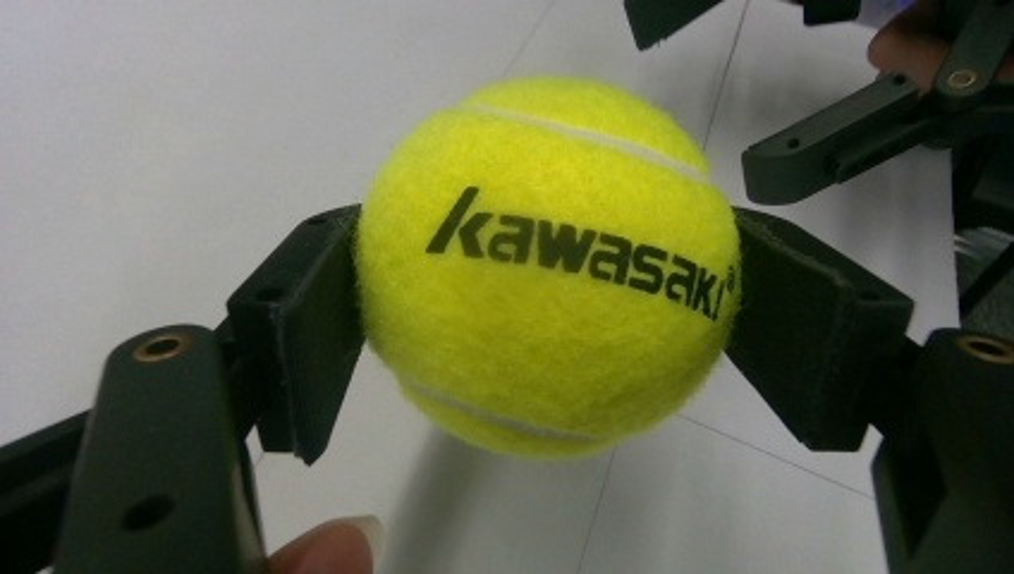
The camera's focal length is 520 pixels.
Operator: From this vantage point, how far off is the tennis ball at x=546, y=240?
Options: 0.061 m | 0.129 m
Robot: 0.061 m
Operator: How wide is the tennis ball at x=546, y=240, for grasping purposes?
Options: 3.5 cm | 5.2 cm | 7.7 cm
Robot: 5.2 cm
